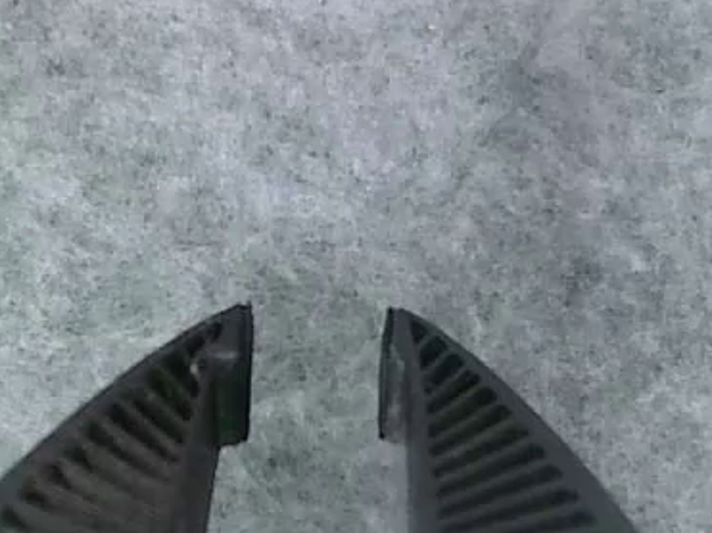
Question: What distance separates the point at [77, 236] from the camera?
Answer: 14.8 cm.

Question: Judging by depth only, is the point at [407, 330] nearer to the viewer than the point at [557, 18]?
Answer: Yep.

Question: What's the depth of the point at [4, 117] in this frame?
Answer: 14.9 cm.

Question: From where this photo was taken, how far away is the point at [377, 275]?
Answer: 15.4 cm.

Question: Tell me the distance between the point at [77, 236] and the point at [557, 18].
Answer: 10.0 cm.

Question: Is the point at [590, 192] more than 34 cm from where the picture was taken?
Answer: Nope.

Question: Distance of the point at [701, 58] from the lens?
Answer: 17.2 cm.

